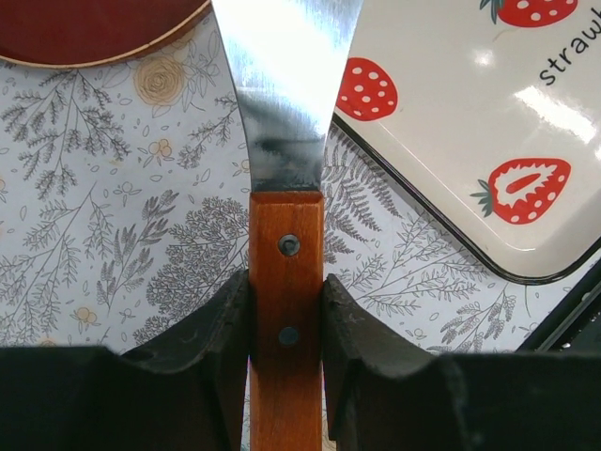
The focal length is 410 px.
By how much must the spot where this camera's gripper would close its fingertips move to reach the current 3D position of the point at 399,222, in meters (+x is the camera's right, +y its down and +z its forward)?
(0.078, -0.023, 0.150)

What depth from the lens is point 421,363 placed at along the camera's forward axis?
70 mm

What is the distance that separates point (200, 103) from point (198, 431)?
276mm

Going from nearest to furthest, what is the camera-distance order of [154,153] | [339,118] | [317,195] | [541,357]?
[541,357]
[317,195]
[339,118]
[154,153]

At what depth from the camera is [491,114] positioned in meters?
0.290

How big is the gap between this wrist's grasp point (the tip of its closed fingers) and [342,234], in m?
0.157

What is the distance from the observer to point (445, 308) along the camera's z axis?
30.0 centimetres

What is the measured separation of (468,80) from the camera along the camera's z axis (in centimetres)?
29.0

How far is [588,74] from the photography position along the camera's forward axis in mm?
287

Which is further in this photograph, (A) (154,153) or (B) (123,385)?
(A) (154,153)

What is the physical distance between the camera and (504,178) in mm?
291

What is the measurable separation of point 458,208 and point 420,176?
0.036m

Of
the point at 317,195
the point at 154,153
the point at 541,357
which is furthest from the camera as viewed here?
the point at 154,153

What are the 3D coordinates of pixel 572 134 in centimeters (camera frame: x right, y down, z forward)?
(19.2, -6.4, 28.8)

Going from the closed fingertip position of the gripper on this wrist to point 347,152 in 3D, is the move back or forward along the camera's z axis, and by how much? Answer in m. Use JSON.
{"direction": "forward", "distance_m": 0.150}

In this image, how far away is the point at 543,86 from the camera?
28.8 cm

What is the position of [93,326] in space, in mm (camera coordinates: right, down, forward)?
(-164, 80, 313)

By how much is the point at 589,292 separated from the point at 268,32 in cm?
30.2

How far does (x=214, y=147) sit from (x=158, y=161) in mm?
45

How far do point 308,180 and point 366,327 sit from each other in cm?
5.3

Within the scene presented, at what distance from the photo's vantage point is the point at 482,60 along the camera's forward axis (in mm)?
289

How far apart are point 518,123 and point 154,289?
29.6 cm

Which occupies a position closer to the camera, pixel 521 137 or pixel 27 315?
pixel 521 137

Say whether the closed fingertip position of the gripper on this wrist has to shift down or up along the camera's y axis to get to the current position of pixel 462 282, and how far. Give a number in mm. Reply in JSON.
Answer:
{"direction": "down", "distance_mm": 22}

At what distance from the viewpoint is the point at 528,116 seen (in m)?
0.289

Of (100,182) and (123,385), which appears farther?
(100,182)

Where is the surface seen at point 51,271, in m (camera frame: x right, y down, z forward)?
(-0.198, 0.036, 0.313)
